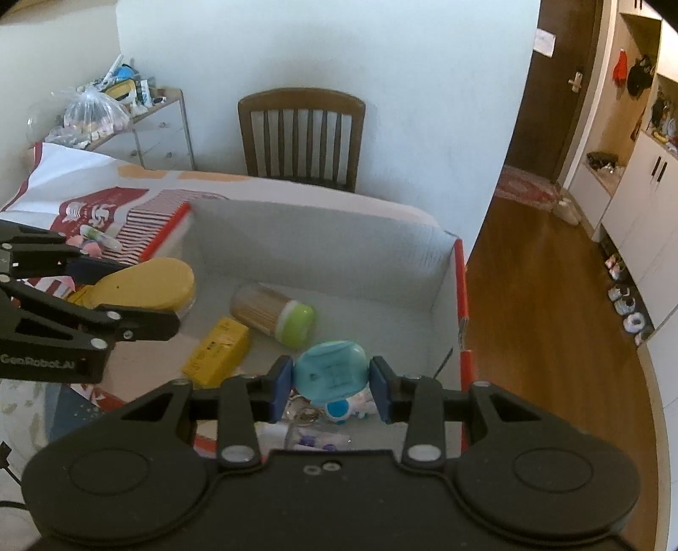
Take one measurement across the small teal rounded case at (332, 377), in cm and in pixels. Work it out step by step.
Real size ≈ 2.7 cm
Opposite edges: (322, 342), (340, 400)
Size in pixels = √((340 − 322)² + (400 − 342)²) = 61 px
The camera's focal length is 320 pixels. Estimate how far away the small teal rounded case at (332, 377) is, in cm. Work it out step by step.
Distance = focal length × real size / size in pixels = 320 × 2.7 / 61 = 14.2 cm
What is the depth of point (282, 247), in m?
0.322
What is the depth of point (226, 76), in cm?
94.7
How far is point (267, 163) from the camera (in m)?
1.147
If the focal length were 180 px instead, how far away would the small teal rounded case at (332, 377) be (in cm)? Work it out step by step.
Distance = focal length × real size / size in pixels = 180 × 2.7 / 61 = 8.0 cm
